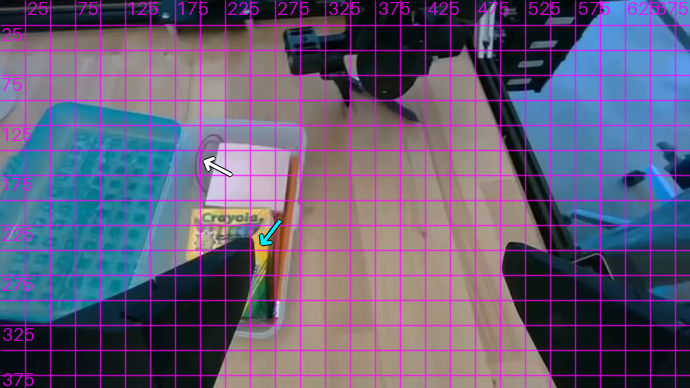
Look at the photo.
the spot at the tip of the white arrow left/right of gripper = left
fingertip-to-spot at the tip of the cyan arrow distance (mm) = 213
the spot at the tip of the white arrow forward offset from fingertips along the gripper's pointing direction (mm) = 268
